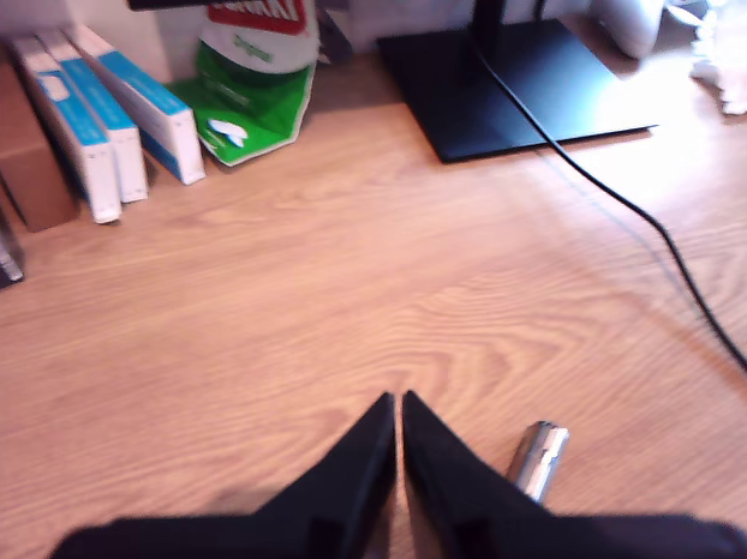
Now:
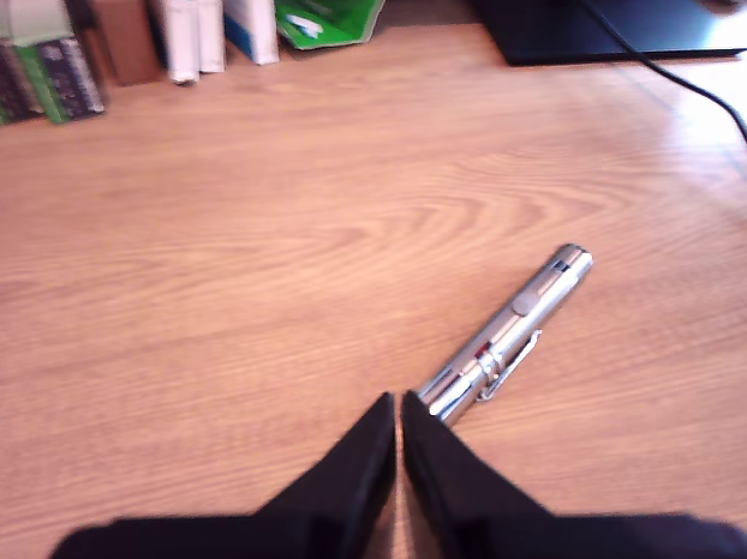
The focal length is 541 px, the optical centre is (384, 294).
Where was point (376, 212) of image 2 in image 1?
[350, 385]
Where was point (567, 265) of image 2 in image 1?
[546, 449]
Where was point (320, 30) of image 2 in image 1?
[244, 135]
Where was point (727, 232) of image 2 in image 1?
[670, 364]
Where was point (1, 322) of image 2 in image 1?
out of view
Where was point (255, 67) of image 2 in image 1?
[181, 188]
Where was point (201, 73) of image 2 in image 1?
[123, 205]
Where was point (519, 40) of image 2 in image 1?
[448, 132]
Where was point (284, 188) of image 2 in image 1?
[250, 365]
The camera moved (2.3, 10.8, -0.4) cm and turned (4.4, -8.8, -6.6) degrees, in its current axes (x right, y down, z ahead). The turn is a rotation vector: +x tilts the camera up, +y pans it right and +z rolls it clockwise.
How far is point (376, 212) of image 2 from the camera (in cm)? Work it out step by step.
In image 1: (350, 385)
Lens distortion: small
Corrected for the turn = (350, 385) rotated by (-4.4, 8.8, 6.6) degrees = (420, 429)
Disparity in y = 429 − 212 = 217 px
Pixels from centre = 429 − 294 = 135 px
Depth = (focal length × move down − pixels from centre × move ahead) ÷ disparity = (541 × 10.8 − 135 × (-0.4)) ÷ 217 = (5842.8 − (-54)) ÷ 217 = 5896.8 ÷ 217 = 27.2 cm
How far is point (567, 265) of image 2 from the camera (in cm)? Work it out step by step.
In image 1: (546, 449)
Lens distortion: small
Corrected for the turn = (546, 449) rotated by (-4.4, 8.8, 6.6) degrees = (624, 530)
Disparity in y = 530 − 265 = 265 px
Pixels from centre = 530 − 294 = 236 px
Depth = (focal length × move down − pixels from centre × move ahead) ÷ disparity = (541 × 10.8 − 236 × (-0.4)) ÷ 265 = (5842.8 − (-94.4)) ÷ 265 = 5937.2 ÷ 265 = 22.4 cm
